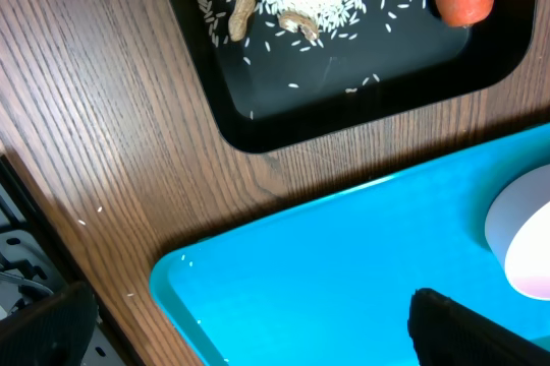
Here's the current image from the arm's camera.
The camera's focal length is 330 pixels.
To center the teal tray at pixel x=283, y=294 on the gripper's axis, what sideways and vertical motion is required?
3.0cm right / 17.3cm down.
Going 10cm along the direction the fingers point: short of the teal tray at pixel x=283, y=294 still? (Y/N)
Y.
